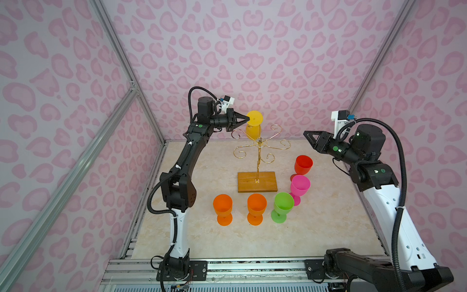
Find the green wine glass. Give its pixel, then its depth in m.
(283, 203), 0.823 m
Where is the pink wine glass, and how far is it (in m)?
(300, 186), 0.820 m
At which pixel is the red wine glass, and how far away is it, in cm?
(303, 164), 91.6 cm
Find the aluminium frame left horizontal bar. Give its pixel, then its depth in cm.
(124, 104), 83.3 cm
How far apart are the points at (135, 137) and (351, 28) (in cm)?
114.7
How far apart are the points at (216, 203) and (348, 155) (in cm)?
52.8
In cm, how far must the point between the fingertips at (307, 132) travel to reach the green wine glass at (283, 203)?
34.4
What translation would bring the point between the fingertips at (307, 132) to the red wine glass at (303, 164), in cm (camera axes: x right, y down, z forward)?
7.5, 12.6, 25.6
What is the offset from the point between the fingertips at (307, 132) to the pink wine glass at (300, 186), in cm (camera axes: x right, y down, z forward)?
2.7, 21.9, 16.1
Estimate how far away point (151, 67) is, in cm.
89.0
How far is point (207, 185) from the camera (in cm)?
101.7
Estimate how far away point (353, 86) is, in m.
0.976
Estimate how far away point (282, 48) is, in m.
0.846
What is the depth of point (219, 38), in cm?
81.2
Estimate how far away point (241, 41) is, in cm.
82.6
